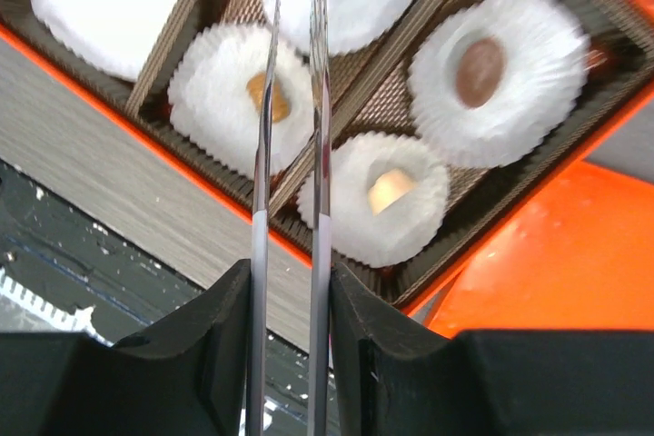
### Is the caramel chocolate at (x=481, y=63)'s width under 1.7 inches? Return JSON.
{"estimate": true}

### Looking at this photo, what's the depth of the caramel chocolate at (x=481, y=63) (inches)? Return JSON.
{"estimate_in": 8.5}

